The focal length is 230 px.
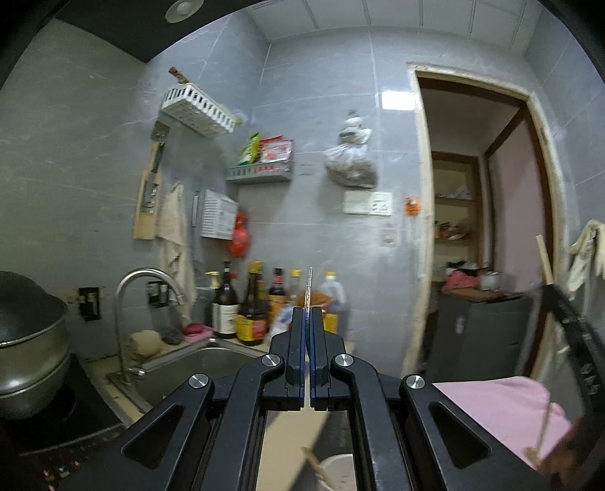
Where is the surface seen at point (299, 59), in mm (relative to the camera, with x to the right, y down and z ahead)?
(-22, -1032, 899)

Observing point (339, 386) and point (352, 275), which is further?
point (352, 275)

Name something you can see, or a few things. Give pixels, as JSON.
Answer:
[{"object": "fork", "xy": [310, 287]}, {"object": "white holder", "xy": [338, 472]}]

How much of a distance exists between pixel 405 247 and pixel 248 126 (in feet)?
2.855

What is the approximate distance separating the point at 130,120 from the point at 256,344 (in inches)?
30.79

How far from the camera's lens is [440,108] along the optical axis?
1.381m

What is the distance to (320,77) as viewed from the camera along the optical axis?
0.862 metres

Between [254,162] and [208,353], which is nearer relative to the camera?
[208,353]

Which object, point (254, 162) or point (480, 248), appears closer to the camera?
point (254, 162)

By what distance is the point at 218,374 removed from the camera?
0.634 metres

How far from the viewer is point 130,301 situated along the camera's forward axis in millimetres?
498

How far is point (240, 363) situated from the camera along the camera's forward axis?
633 millimetres

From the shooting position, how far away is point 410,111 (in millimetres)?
744

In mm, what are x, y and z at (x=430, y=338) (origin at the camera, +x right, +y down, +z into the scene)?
(961, 634, 1493)

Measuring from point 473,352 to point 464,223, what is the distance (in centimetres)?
133.8

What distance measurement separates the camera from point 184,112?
52.8cm

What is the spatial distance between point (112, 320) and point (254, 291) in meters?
0.452

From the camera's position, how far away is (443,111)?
4.607ft
